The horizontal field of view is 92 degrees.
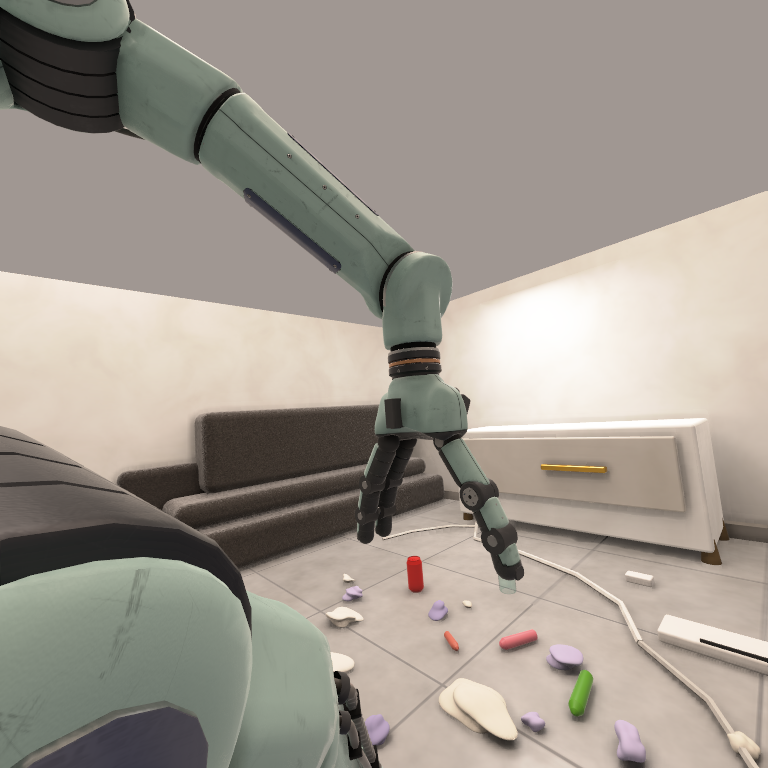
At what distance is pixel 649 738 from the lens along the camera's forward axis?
2.607ft

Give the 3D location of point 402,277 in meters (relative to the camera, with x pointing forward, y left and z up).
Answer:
(0.375, -0.019, 0.109)

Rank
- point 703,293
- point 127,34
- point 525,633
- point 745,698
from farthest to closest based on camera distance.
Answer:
point 703,293
point 525,633
point 745,698
point 127,34

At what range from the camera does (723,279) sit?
1927 millimetres

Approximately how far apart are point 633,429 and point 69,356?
290.3 cm

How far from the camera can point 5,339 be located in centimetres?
179.6

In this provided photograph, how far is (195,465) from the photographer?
88.25 inches

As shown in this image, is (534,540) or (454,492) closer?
(534,540)

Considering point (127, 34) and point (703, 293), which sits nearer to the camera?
point (127, 34)

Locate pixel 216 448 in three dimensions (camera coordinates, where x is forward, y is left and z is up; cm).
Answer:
(219.1, 100.1, -38.6)

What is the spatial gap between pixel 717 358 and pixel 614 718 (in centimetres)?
188.3

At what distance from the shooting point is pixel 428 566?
177.6 centimetres

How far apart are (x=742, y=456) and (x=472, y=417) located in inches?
63.40

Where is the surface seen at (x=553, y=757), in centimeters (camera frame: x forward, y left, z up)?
(76.9, -35.6, -78.4)

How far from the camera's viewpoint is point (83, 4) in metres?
0.258

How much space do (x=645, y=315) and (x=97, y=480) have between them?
2.681 m

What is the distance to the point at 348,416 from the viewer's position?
2884mm

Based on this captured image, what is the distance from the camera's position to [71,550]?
5.1cm

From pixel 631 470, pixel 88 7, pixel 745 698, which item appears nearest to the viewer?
pixel 88 7

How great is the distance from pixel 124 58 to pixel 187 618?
39.9 cm

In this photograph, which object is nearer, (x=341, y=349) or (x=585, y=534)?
(x=585, y=534)

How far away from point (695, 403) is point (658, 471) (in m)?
0.651

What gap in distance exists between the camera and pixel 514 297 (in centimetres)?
278.1
